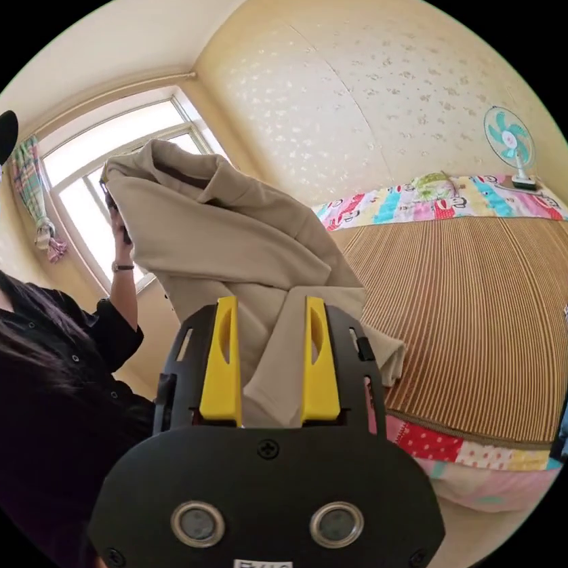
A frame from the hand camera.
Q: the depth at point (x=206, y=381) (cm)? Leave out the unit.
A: 6
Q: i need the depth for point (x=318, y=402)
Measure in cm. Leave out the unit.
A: 6
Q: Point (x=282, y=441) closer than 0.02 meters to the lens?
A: no
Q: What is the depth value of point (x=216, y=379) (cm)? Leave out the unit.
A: 6
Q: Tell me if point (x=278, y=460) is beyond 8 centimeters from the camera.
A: no
